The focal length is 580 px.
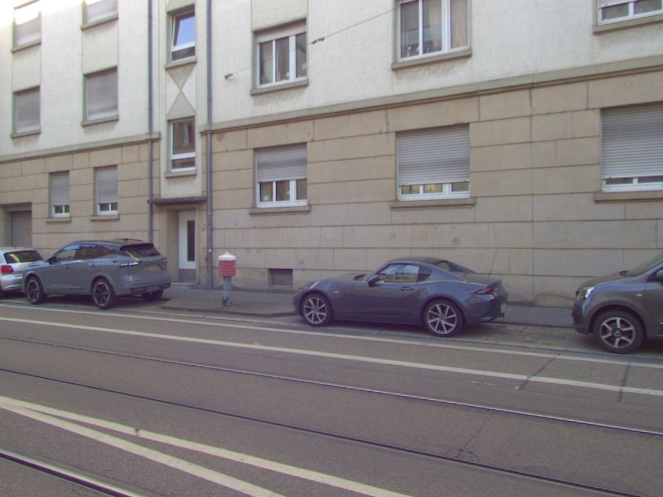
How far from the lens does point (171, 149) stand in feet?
57.0

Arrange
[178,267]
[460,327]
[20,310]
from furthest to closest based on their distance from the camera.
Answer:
[178,267]
[20,310]
[460,327]

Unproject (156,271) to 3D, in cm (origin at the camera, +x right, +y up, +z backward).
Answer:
(-430, -57, -1382)

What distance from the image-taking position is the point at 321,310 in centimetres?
1059

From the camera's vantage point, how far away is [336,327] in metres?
10.7

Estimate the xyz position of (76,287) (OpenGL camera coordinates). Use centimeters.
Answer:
(-628, -95, -1355)

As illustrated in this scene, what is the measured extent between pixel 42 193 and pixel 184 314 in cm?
1109

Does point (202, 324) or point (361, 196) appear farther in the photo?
point (361, 196)

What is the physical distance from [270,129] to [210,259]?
400 centimetres

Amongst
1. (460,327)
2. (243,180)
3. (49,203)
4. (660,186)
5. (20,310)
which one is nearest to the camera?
(460,327)

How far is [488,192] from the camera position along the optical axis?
42.7ft

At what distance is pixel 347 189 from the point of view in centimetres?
1450

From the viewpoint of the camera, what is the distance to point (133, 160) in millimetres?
17815

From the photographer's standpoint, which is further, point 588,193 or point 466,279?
point 588,193

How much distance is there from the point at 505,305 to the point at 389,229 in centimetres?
455

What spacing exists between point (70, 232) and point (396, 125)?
12.1m

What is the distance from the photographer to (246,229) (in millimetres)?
15883

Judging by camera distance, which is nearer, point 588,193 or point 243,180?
point 588,193

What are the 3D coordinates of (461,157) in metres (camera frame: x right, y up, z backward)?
(2.89, 2.01, -13.46)

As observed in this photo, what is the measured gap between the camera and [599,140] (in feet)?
39.7

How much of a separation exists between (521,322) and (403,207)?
397 centimetres

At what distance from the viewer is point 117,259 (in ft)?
43.1

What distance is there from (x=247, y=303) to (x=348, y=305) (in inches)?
152
